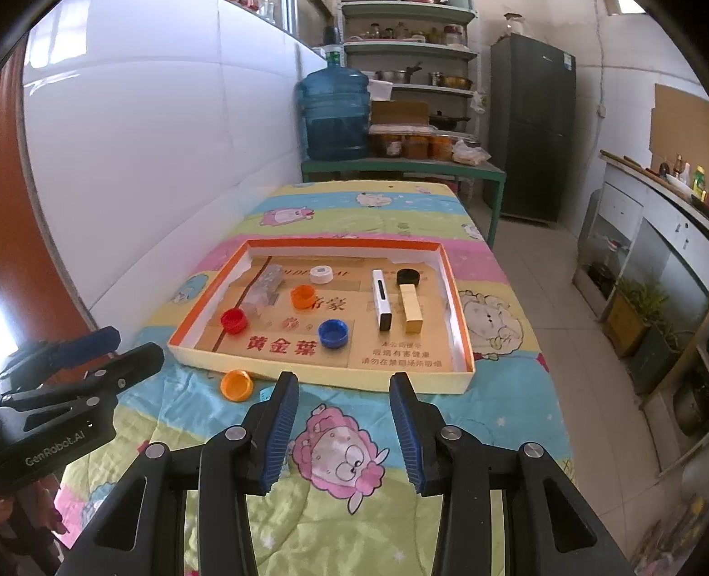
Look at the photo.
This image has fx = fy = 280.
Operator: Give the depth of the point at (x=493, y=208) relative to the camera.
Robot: 104.9 cm
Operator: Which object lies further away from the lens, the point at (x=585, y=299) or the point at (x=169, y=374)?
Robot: the point at (x=585, y=299)
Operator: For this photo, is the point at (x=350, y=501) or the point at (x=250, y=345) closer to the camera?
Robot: the point at (x=350, y=501)
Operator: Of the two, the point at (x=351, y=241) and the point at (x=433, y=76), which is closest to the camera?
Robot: the point at (x=351, y=241)
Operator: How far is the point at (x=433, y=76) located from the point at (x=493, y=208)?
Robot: 143.2 cm
